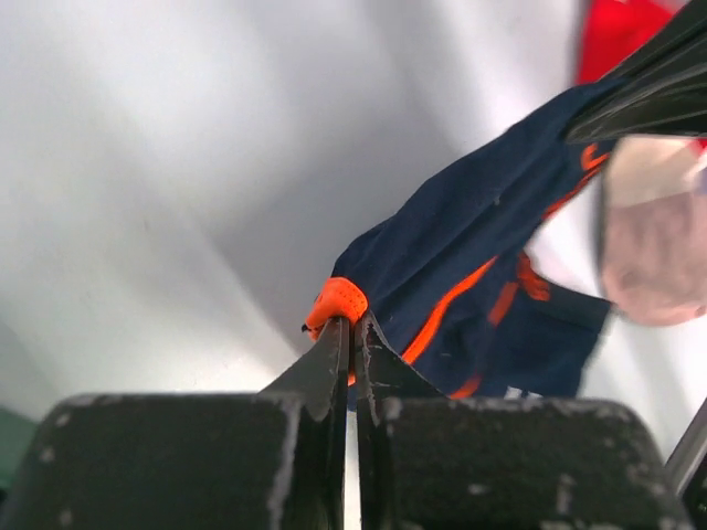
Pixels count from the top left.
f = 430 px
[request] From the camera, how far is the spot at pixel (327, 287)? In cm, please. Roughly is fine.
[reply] 14
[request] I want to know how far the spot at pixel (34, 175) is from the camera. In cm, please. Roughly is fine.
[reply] 21
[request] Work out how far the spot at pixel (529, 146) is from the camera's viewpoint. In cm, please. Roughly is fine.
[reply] 18
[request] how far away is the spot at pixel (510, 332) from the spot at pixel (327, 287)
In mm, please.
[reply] 211
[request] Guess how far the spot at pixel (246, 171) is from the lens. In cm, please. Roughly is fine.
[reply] 26
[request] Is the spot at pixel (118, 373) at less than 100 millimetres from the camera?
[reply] no
